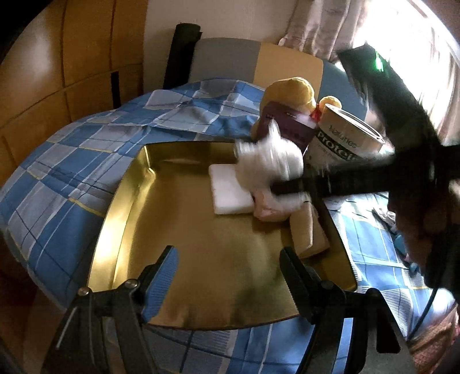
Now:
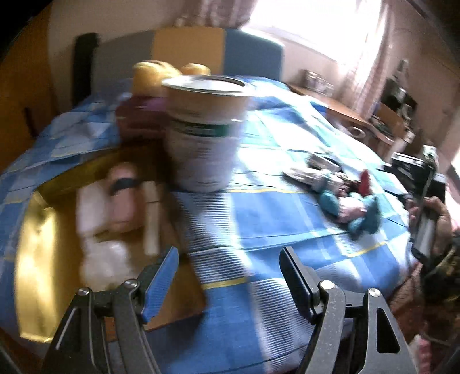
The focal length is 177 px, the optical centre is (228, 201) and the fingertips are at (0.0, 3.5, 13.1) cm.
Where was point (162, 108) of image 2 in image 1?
[310, 125]
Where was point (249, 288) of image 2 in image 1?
[359, 289]
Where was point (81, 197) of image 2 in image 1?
[214, 173]
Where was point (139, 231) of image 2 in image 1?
[282, 224]
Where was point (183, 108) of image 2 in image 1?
[345, 135]
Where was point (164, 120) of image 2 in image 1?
[310, 136]
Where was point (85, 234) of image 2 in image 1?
[223, 210]
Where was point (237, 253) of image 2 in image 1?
[351, 261]
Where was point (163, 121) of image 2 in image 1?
[309, 137]
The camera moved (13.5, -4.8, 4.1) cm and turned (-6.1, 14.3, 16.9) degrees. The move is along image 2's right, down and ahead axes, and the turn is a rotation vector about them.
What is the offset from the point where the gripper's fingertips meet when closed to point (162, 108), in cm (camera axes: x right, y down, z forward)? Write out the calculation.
Match in image 1: (310, 125)
Lens distortion: too large to triangulate
Depth ≈ 24.2 cm
Right of the camera ≈ -10.5 cm
Down from the camera ≈ -15.0 cm
From the fingertips = (right, down, depth) - fingertips = (-10.5, -15.0, 24.2) - (0.0, 3.5, 13.1) = (-10.5, -18.5, 11.1) cm
Would closing now pinch that exact spot? no
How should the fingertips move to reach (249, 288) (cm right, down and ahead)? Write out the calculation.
Match in image 1: (359, 289)
Lens distortion: too large to triangulate
Depth ≈ 19.1 cm
Right of the camera ≈ 2.6 cm
Down from the camera ≈ 10.3 cm
From the fingertips = (right, down, depth) - fingertips = (2.6, 10.3, 19.1) - (0.0, 3.5, 13.1) = (2.6, 6.8, 6.0) cm
Would closing now pinch that exact spot? no
